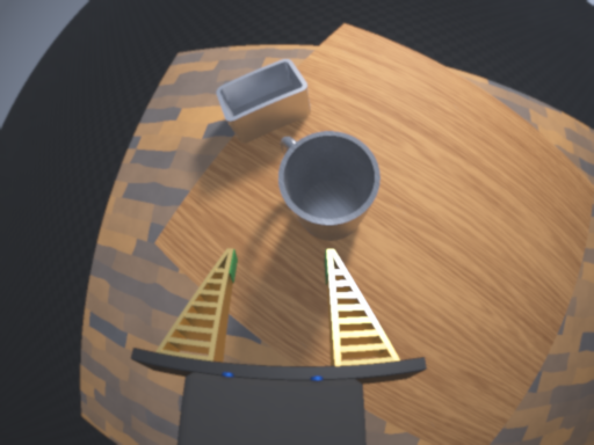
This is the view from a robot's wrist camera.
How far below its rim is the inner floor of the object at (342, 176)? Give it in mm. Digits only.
84

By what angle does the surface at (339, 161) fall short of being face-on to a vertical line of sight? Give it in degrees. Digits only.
88

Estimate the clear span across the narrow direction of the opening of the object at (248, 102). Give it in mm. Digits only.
52

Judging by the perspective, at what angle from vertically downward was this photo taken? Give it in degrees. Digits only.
16

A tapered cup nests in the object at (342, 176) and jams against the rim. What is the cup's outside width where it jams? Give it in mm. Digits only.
67

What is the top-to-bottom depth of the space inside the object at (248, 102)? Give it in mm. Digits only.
44

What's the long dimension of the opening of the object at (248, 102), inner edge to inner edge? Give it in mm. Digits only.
88

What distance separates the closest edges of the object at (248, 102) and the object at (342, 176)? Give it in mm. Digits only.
58

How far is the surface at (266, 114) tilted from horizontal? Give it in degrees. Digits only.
90

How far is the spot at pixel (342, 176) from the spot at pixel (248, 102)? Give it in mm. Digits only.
167

